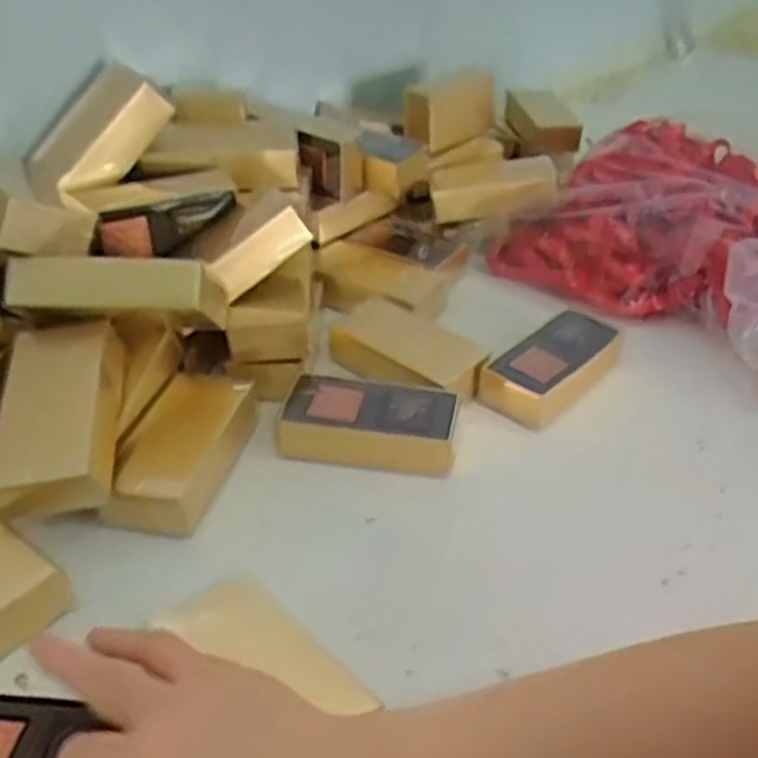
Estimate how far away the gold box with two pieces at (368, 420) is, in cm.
58.0
